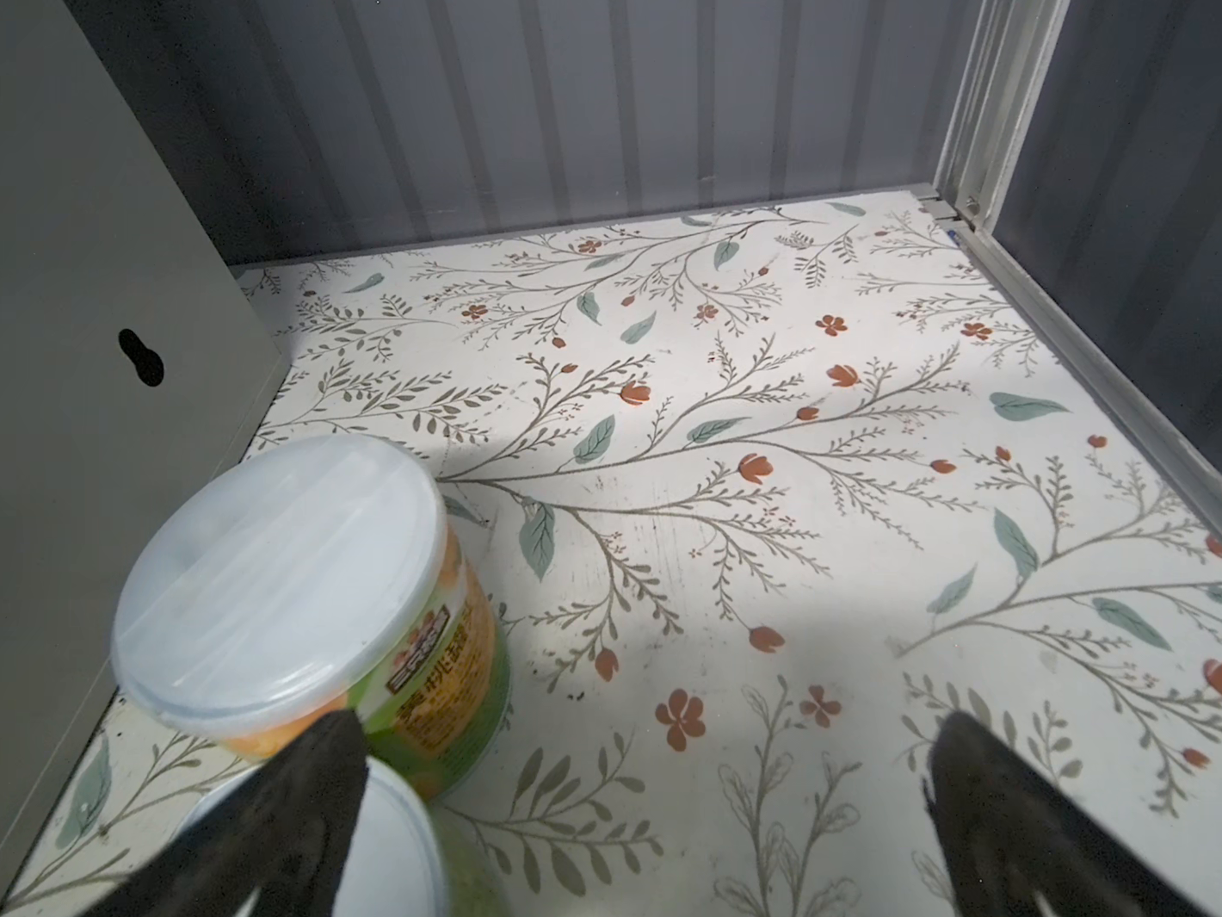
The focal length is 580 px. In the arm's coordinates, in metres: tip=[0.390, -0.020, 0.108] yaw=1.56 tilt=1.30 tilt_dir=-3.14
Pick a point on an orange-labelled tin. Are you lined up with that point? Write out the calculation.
Orange-labelled tin: pixel (280, 572)
Going straight down, the gripper lands at: (662, 891)
Gap right in the picture: about -0.087 m
Gap up in the picture: about 0.044 m
Picture right, in the arm's axes = (cos(yaw), sin(yaw)) = (cos(1.56), sin(1.56)) = (0.011, 1.000)
Picture up, in the arm's axes = (-sin(yaw), cos(yaw)) = (-1.000, 0.011)
Move = gap right * picture right + gap up * picture up = -0.087 * (0.011, 1.000) + 0.044 * (-1.000, 0.011) = (-0.045, -0.087) m
Goal = tip + move = (0.390, -0.020) + (-0.045, -0.087) = (0.345, -0.107) m
Distance to move = sqrt((-0.045)^2 + (-0.087)^2) = 0.098 m
Lined up (within 0.02 m)? 0.098 >= 0.02, so no
